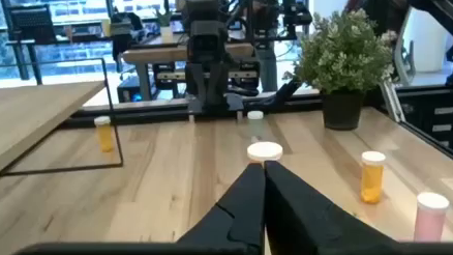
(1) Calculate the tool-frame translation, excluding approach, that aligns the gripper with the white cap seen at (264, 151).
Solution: 3.2 cm right / 13.1 cm down.
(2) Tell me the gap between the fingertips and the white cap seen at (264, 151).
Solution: Roughly 32.0 cm.
